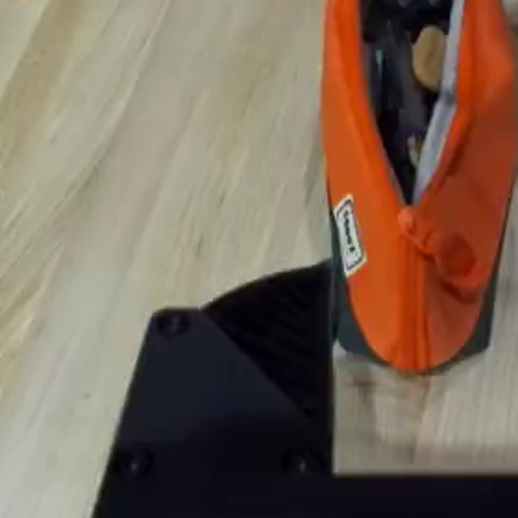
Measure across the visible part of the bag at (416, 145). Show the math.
Real size ≈ 9.1 cm
Opposite edges: (324, 145), (517, 145)
Size in pixels = 517 − 324 = 193 px
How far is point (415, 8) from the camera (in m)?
0.379
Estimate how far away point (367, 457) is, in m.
0.338
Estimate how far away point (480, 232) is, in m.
0.297
